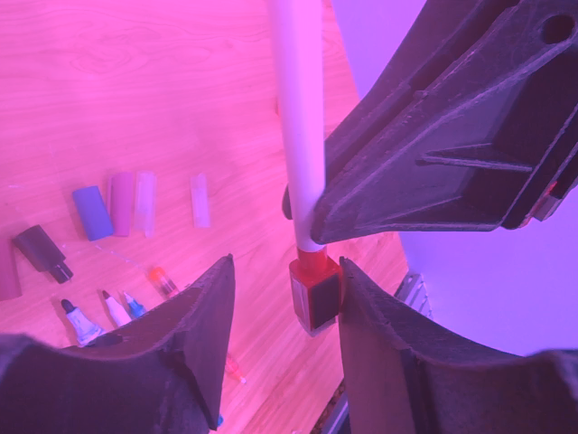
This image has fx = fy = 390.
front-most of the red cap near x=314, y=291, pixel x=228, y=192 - The red cap near x=314, y=291.
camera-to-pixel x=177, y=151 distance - 298 mm.
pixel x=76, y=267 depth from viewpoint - 226 mm.
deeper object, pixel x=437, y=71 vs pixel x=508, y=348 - Pixel x=508, y=348.
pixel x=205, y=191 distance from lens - 304 mm.
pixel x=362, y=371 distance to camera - 99 mm.
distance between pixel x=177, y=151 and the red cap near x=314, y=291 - 217 mm.
